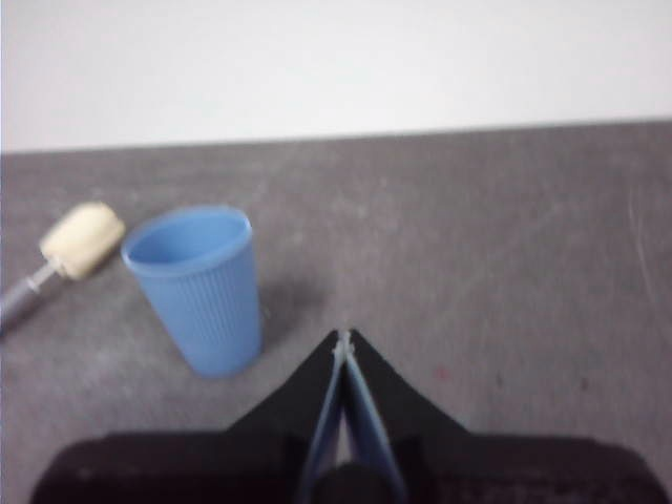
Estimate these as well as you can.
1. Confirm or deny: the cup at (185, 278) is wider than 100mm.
no
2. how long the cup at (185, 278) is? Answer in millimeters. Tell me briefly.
Maybe 122mm.
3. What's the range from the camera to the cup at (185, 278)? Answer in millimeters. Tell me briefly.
282mm or so.
